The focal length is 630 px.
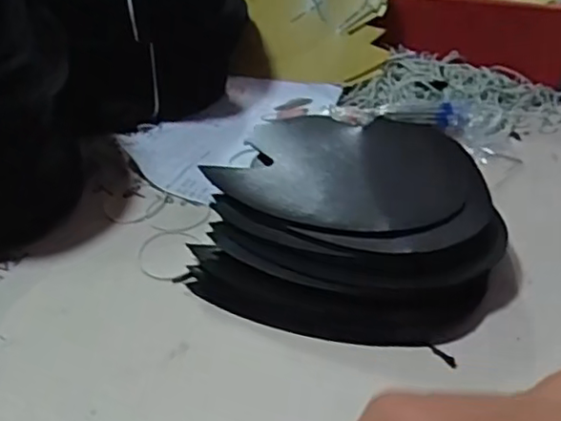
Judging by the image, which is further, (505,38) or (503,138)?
(505,38)

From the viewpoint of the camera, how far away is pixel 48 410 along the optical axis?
0.36 metres

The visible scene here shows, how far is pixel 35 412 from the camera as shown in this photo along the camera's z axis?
0.36m

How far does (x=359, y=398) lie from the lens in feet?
1.22

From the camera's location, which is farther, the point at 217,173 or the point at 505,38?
the point at 505,38

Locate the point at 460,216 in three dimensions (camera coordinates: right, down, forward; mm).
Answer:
(120, 4, 432)

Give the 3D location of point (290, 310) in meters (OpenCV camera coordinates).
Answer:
(0.006, 0.065, 0.411)

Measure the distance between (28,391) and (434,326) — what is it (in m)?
0.25

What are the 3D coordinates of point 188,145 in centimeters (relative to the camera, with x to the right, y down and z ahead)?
(-8.7, -6.2, 59.7)

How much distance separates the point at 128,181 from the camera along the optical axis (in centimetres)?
54.6

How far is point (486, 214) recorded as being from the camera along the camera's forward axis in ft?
1.44

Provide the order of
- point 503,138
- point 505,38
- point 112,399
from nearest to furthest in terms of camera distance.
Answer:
point 112,399 < point 503,138 < point 505,38

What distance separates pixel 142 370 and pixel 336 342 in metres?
0.12

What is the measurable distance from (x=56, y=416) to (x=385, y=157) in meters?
0.29

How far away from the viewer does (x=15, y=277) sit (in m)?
0.45

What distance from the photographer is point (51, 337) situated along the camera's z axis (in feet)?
1.34

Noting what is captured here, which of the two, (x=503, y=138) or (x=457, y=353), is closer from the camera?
(x=457, y=353)

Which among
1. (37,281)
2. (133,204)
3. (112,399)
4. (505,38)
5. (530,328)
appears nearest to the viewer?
(112,399)

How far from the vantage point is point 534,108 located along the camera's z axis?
0.61 metres

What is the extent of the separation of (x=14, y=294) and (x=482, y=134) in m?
0.41

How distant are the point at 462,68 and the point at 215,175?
296 millimetres

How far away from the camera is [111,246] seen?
1.566 feet

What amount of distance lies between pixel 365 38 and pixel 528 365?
0.36 metres
